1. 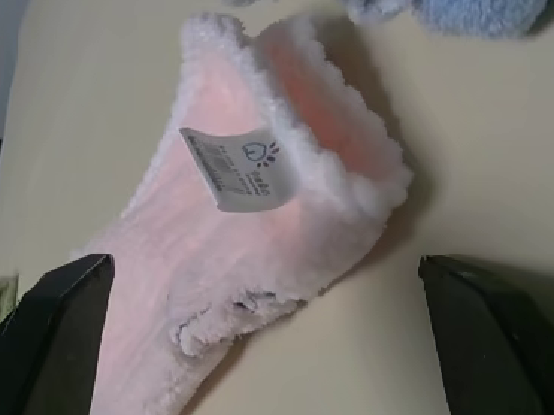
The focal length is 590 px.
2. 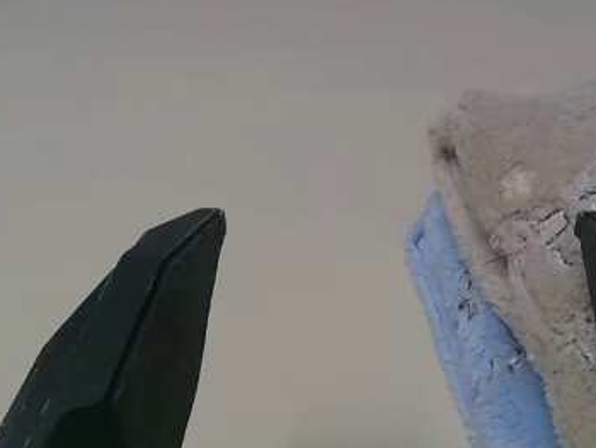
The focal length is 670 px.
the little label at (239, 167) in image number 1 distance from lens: 0.151 metres.
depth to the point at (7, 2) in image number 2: 0.758 metres.
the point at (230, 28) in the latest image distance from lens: 0.584 metres.
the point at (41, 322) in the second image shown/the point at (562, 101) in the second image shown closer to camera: The point at (562, 101) in the second image shown.
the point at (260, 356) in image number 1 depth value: 0.189 metres.
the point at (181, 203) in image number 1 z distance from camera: 0.228 metres.
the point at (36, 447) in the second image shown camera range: 0.074 metres.
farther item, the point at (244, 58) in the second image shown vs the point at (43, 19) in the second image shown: The point at (43, 19) in the second image shown.
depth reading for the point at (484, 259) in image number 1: 0.129 metres.
